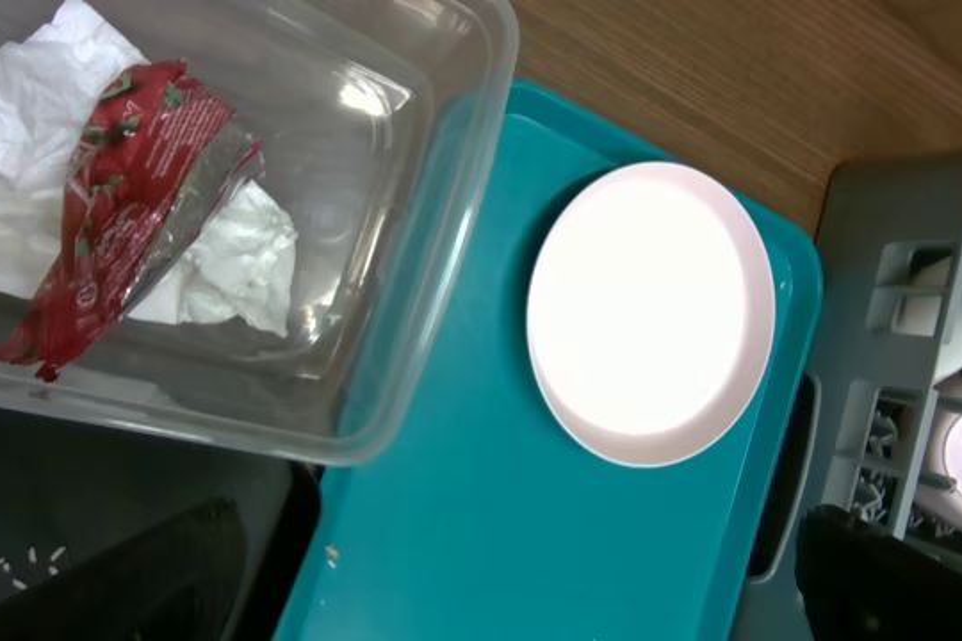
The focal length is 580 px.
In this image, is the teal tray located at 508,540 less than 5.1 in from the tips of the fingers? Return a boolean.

false

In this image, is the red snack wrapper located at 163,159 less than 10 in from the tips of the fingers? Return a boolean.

true

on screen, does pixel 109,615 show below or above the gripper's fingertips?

below

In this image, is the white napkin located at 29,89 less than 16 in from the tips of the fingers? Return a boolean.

true

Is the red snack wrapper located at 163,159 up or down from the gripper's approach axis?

up

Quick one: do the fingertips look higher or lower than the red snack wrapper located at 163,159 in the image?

lower

